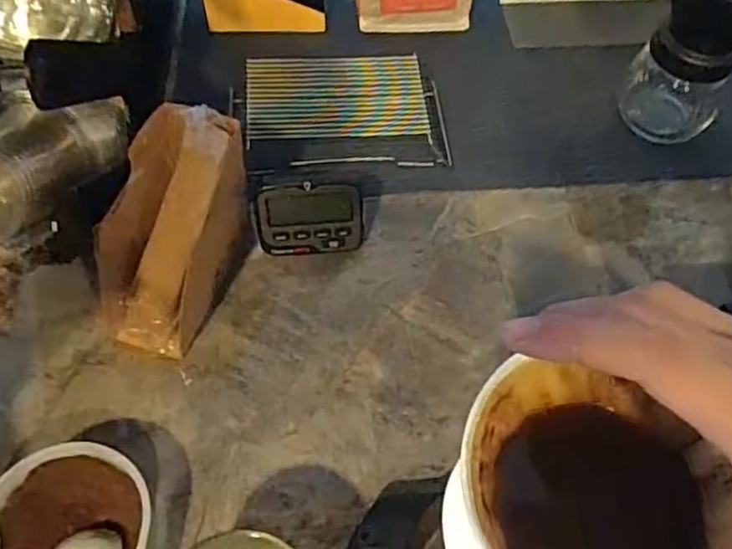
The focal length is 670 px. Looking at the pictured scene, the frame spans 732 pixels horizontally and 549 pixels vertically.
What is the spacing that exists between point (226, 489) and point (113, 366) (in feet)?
0.422

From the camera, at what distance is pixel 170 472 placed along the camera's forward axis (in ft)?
1.481

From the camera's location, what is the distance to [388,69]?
23.55 inches

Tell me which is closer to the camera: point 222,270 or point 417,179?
point 222,270

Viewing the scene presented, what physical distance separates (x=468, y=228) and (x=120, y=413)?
306 mm

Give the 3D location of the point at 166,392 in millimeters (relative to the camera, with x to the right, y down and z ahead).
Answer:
(-143, 85, 483)

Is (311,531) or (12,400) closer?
(311,531)

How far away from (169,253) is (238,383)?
4.29 inches

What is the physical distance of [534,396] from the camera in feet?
0.875

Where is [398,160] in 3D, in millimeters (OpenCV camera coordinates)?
(29, -100, 585)

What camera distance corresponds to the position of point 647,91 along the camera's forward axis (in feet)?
2.106

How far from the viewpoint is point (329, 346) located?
0.502 metres

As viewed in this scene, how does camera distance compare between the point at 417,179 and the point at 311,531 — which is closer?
the point at 311,531

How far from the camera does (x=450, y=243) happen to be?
554 millimetres

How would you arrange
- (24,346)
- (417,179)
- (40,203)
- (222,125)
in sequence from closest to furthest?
(40,203), (222,125), (24,346), (417,179)

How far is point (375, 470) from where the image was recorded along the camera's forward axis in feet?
1.490

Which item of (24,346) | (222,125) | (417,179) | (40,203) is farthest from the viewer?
(417,179)

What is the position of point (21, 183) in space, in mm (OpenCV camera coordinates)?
(-200, -53, 396)

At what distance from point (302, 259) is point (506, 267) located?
0.547 feet

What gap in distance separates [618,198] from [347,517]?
0.354 metres

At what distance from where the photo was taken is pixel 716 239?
558mm

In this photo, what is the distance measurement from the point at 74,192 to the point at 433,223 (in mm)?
276

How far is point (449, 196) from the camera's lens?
57.9 cm
